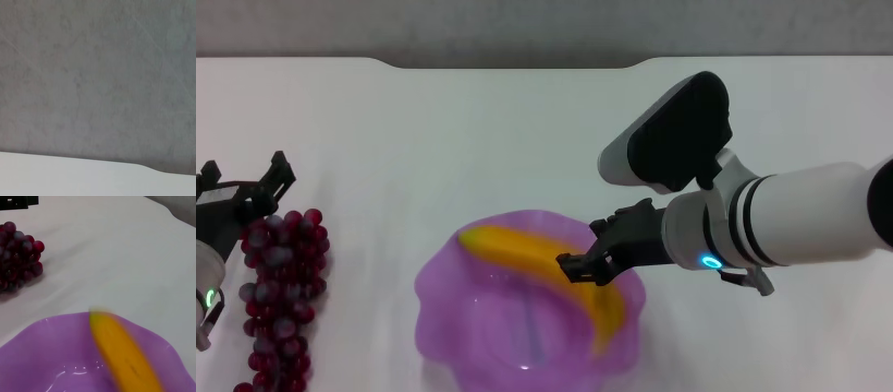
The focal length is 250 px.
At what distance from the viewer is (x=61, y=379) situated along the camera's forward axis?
0.285 m

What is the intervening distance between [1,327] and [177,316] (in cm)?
24.4

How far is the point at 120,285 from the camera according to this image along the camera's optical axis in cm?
39.6

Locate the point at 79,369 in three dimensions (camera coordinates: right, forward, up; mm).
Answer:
(-22, 293, -88)

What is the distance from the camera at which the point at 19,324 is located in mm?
341

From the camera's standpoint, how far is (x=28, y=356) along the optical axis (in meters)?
0.282

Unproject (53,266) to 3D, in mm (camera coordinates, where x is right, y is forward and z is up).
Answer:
(-75, 425, 46)

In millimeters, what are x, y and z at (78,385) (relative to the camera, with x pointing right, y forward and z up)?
(-22, 281, -103)

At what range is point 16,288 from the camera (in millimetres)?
381

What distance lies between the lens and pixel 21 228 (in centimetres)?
50.6

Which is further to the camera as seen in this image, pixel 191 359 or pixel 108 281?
pixel 108 281

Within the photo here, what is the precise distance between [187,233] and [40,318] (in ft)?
1.119

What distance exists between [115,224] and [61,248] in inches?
5.38

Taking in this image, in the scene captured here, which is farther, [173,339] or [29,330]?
[173,339]

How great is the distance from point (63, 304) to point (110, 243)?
0.568 feet

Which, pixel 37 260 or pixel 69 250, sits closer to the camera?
pixel 37 260

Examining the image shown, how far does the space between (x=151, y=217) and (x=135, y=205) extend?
61mm

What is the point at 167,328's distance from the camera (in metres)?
0.339

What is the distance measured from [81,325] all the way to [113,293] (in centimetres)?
9.9

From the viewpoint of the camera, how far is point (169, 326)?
34.2cm

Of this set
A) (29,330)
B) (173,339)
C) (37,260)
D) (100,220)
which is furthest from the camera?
(100,220)

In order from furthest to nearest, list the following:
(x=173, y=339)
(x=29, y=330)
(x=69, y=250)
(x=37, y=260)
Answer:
1. (x=69, y=250)
2. (x=37, y=260)
3. (x=173, y=339)
4. (x=29, y=330)

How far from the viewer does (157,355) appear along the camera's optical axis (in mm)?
277
